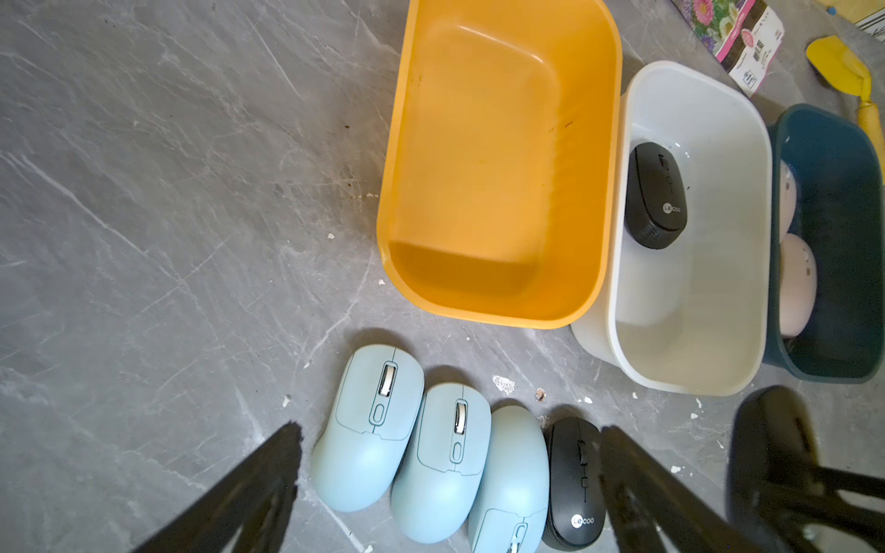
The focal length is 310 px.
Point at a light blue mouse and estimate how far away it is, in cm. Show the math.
Position in the image: (361, 446)
Opposite edges: (330, 415), (406, 445)
Apparent size = √((406 - 330)² + (445 - 415)²) = 82 px
Real size ≈ 5.3 cm
Distance = focal length · real size / apparent size = 310 · 5.3 / 82 = 20.0 cm
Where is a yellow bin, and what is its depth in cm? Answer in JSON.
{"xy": [496, 208], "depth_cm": 26.9}
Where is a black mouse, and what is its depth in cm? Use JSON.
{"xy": [576, 513], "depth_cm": 23.6}
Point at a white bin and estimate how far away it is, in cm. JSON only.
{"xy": [674, 321], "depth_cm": 31.3}
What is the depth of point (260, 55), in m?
0.227
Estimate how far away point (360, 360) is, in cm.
21.4
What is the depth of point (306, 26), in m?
0.237
